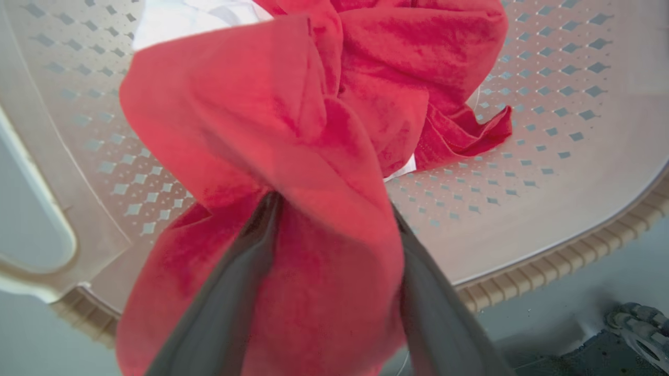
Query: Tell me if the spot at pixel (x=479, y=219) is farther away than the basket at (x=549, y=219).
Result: Yes
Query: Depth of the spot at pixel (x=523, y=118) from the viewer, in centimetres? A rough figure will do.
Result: Around 17 centimetres
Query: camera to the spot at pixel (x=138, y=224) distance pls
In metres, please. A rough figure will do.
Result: Around 0.14 metres
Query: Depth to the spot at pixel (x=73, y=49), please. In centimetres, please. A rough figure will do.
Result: Around 12 centimetres
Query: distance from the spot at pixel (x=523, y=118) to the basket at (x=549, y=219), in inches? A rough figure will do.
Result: Around 3 inches
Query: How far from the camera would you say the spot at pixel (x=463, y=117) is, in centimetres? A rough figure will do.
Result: Around 19 centimetres
